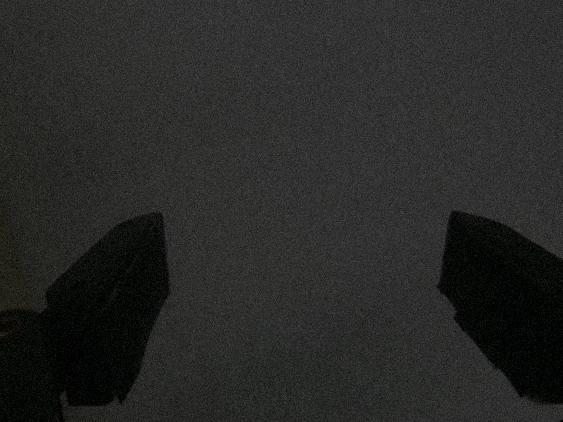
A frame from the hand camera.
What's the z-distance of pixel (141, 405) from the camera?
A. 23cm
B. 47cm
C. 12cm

A

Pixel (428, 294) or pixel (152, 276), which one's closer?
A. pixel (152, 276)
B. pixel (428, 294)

A

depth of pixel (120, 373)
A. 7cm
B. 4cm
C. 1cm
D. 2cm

A

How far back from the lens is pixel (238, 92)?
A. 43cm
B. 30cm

B

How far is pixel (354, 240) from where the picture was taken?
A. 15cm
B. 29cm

B

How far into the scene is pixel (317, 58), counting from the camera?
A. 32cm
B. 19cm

A

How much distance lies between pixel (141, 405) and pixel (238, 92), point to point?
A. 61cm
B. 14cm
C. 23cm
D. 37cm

C

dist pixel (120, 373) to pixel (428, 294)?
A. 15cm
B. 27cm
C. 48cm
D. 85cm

B

